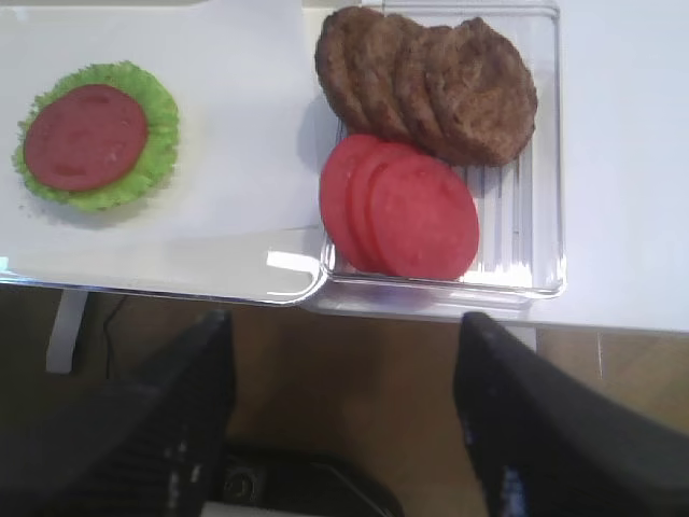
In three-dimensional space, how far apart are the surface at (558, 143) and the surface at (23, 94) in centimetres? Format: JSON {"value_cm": 40}
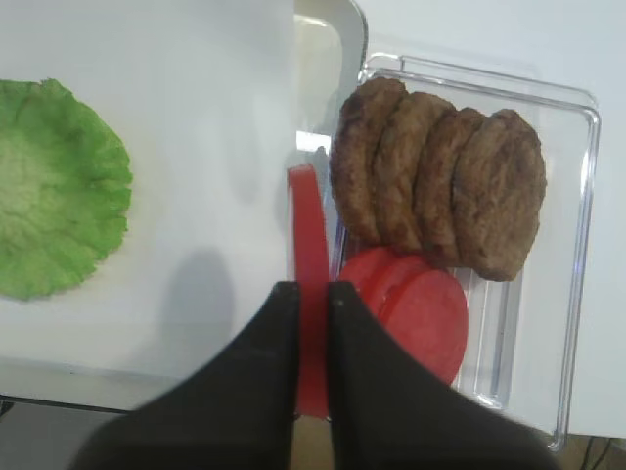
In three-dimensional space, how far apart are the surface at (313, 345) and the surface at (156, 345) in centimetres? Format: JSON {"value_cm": 19}
